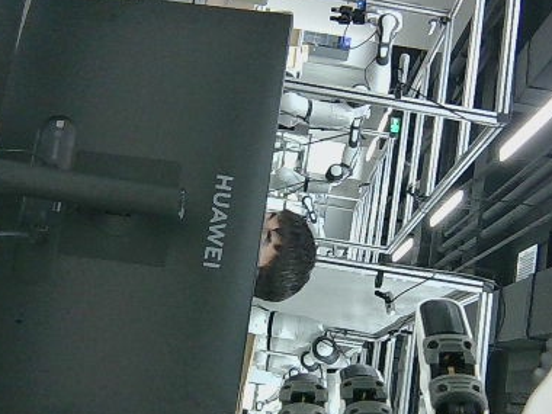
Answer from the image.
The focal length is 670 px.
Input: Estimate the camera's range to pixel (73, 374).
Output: Depth: 71.9 centimetres.
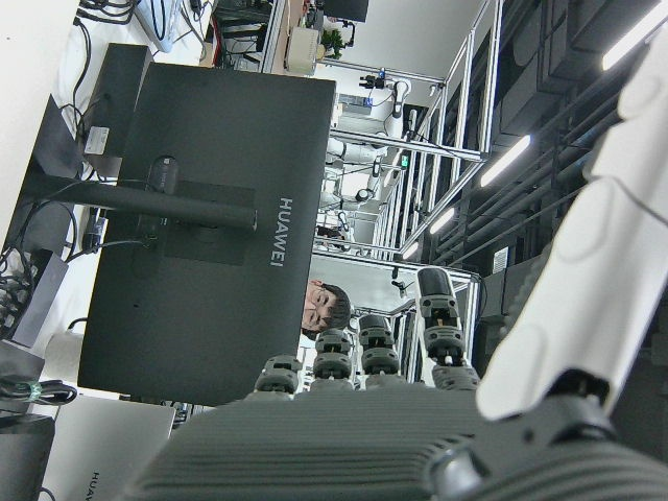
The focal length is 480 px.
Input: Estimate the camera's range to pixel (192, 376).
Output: Depth: 69.8 centimetres.
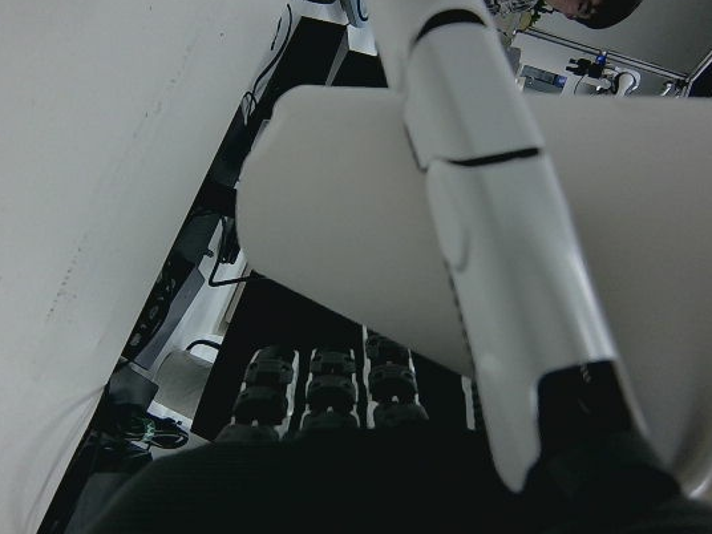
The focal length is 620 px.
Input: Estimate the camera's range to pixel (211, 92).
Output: Depth: 53.6 centimetres.
